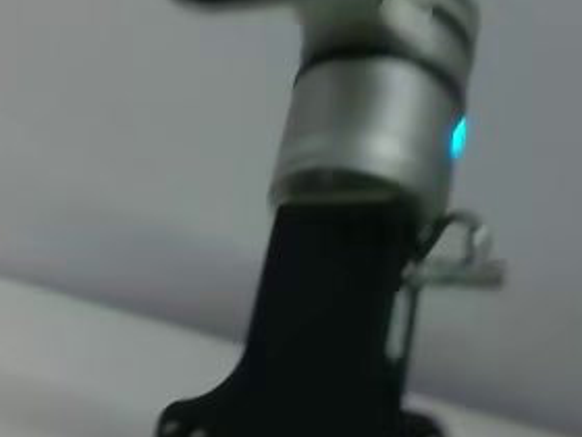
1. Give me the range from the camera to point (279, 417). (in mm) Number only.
371
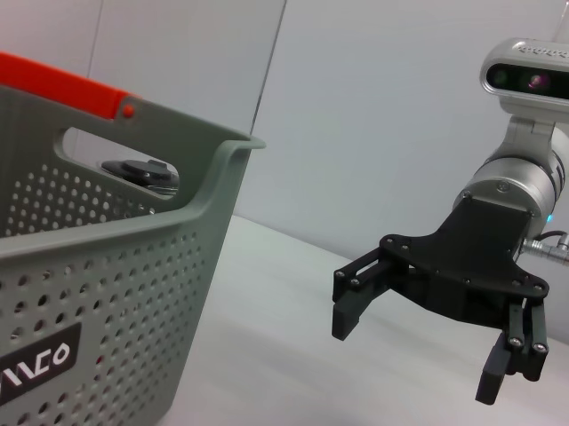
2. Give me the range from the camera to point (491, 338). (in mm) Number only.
678
